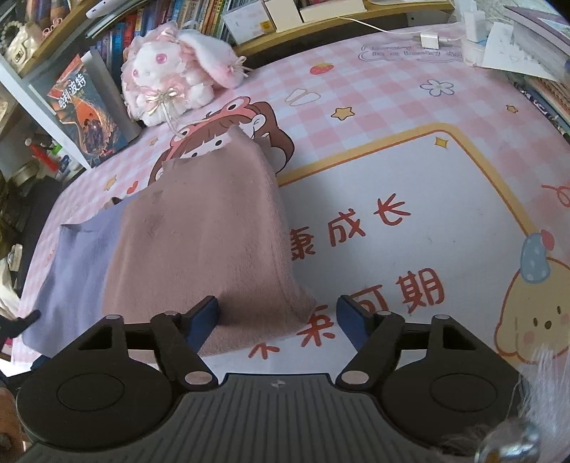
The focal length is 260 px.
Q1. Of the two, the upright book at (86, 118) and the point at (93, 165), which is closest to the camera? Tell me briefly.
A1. the upright book at (86, 118)

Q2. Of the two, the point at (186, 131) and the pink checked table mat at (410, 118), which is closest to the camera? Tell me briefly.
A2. the pink checked table mat at (410, 118)

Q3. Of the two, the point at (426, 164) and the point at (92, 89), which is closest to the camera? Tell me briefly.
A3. the point at (426, 164)

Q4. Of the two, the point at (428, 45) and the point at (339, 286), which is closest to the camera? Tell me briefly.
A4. the point at (339, 286)

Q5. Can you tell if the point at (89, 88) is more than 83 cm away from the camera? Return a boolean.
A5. false

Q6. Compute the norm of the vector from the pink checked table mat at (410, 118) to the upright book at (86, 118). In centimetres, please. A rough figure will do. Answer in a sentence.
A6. My estimate is 57 cm.

